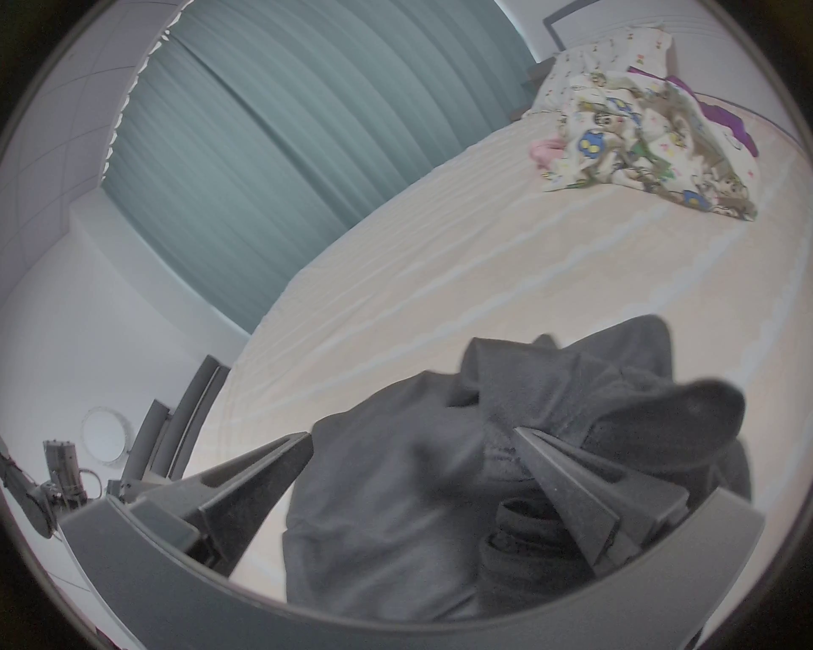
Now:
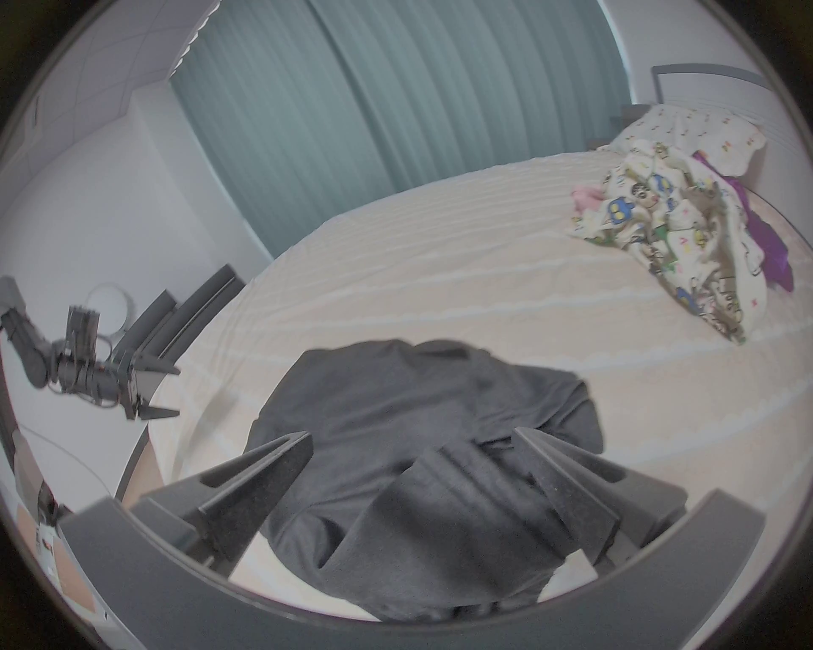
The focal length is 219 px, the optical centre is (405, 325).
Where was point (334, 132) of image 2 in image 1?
[271, 192]
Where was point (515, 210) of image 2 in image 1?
[478, 193]
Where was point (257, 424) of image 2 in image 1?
[288, 538]
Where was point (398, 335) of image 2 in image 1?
[424, 366]
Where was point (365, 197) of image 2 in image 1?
[321, 245]
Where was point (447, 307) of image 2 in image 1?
[464, 310]
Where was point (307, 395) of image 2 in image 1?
[336, 484]
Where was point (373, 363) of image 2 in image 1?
[408, 413]
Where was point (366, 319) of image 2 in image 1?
[372, 361]
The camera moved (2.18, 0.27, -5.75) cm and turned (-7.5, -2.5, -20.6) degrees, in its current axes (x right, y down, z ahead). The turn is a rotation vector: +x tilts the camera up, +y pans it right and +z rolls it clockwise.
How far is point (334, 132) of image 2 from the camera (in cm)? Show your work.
Match in image 1: (271, 192)
Lens distortion: too large to triangulate
Estimated depth ≈ 117.1 cm
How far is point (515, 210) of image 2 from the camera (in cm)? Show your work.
Match in image 1: (478, 193)
Lens distortion: too large to triangulate
Estimated depth ≈ 39.8 cm
